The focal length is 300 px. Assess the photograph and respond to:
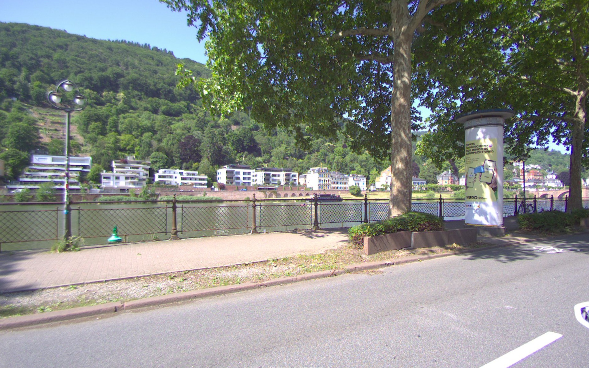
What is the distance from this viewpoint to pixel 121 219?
8.11 meters

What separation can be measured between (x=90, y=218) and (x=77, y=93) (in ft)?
9.78

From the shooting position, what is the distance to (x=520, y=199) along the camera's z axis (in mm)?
18773

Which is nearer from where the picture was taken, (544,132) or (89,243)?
(89,243)

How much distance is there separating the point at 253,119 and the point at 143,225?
4684 mm

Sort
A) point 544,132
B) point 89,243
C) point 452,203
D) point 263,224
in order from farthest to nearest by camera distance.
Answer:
point 544,132 → point 452,203 → point 263,224 → point 89,243

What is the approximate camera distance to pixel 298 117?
1014cm

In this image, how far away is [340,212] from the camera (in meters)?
11.9

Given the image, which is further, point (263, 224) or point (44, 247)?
point (263, 224)

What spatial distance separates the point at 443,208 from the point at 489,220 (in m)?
4.78

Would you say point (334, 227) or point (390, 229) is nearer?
point (390, 229)

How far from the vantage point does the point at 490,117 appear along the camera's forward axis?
10.7 m

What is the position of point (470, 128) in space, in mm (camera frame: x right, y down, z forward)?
(6370, -2044, 11085)

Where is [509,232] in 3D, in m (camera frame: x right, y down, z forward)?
(7.69, 1.62, 10.92)

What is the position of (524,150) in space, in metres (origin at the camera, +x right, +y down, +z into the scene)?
(15.86, -2.38, 21.06)

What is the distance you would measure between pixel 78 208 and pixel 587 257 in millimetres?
12087

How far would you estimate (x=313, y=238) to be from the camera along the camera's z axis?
8934mm

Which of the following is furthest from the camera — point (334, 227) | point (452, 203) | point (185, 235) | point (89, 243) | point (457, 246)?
point (452, 203)

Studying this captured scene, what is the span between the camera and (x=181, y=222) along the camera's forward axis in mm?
8937

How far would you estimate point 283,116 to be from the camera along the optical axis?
926cm

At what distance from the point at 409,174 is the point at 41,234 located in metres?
9.81

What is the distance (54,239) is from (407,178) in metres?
9.30

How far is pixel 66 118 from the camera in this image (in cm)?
730
